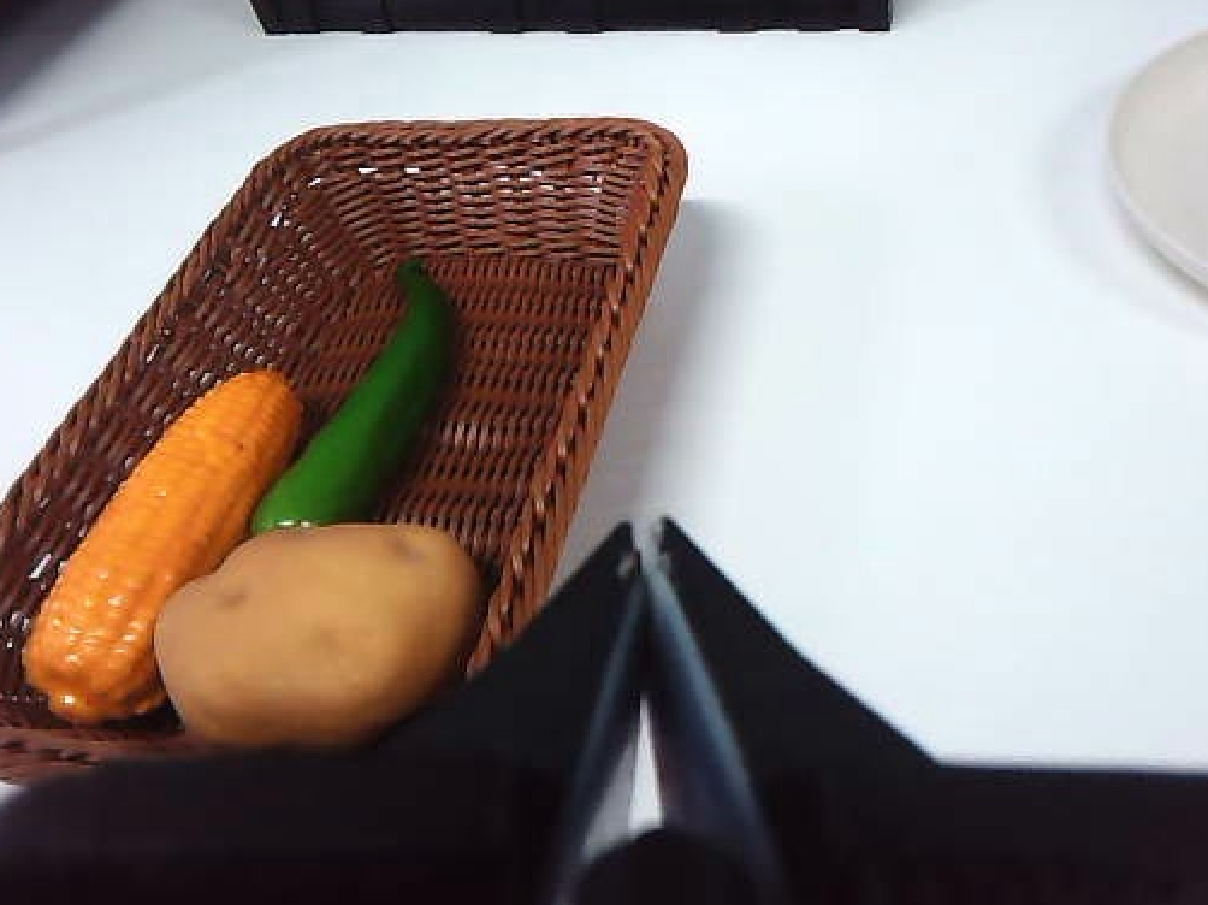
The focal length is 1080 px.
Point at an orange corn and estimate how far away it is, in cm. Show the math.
Position in the image: (176, 518)
Edge pixels: (67, 717), (247, 374)
Span in the image = √((247 − 67)² + (717 − 374)²) = 387 px
Physical span ≈ 12.9 cm
Depth = focal length × physical span ÷ span in the image = 1080 × 12.9 ÷ 387 = 36.0 cm
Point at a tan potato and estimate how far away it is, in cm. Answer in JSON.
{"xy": [326, 631], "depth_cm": 29.2}
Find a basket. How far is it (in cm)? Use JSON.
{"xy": [540, 222], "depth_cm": 46.8}
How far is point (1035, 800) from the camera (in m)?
0.056
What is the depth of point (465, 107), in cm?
60.2
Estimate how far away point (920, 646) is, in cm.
33.6
